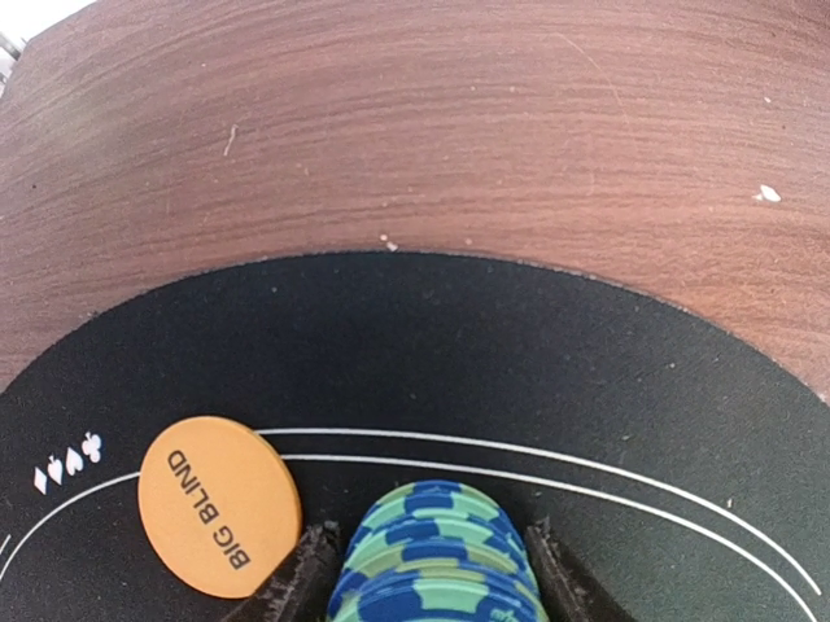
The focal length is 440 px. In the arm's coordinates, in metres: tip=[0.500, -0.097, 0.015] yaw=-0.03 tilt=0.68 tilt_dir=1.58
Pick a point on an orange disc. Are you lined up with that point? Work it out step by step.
Orange disc: at (217, 491)
Spot straight below the gripper: (431, 546)
Gap right in the image ≈ -0.053 m
Gap up in the image ≈ 0.010 m
Image right, in the arm's axes = (cos(yaw), sin(yaw)) = (cos(-0.03), sin(-0.03)) = (1.000, -0.030)
Image up, in the arm's axes = (-sin(yaw), cos(yaw)) = (0.030, 1.000)
Move = gap right × image right + gap up × image up = -0.053 × (1.000, -0.030) + 0.010 × (0.030, 1.000) = (-0.053, 0.012) m
Goal = tip + move = (0.500, -0.097) + (-0.053, 0.012) = (0.447, -0.085) m
Distance to move = √((-0.053)² + 0.012²) = 0.054 m
Lined up (within 0.02 m)? 0.054 ≥ 0.02, so no
